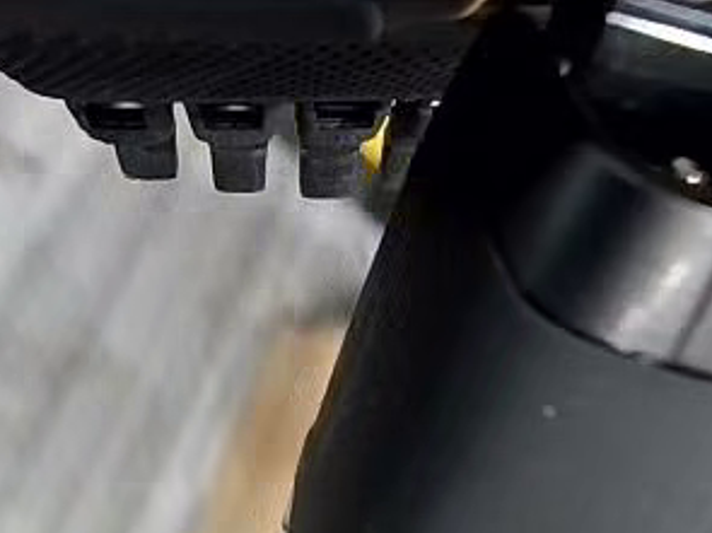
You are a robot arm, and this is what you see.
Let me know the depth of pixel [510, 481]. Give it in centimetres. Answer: 7.4 centimeters
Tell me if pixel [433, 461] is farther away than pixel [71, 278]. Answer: no
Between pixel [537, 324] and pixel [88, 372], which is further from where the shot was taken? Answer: pixel [88, 372]
